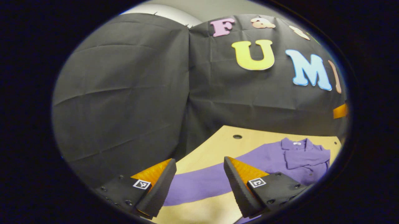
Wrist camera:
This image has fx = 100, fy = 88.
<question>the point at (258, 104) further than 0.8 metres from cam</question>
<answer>Nope.</answer>
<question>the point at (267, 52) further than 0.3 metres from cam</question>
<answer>Yep.</answer>
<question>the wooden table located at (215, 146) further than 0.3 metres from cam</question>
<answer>Yep.</answer>
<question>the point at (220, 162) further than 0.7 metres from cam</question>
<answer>Nope.</answer>
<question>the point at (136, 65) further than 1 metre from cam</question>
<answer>Nope.</answer>
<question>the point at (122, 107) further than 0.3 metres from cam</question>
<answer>Yep.</answer>
